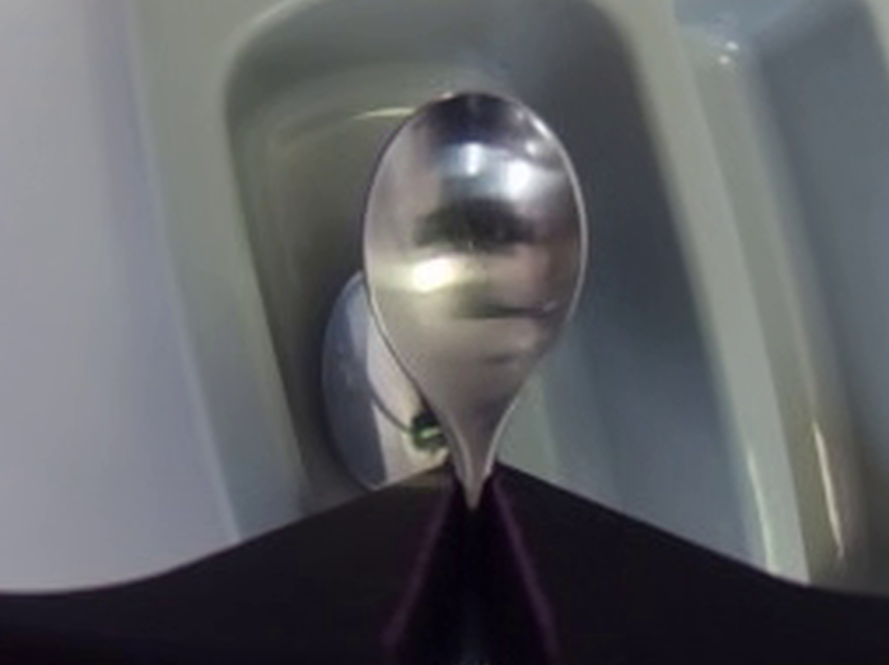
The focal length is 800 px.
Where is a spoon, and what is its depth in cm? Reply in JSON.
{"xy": [470, 236], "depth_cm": 9.4}
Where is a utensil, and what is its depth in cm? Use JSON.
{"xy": [386, 435], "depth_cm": 11.1}
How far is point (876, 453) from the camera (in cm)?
13.6
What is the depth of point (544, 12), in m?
0.110
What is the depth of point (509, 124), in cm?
9.5
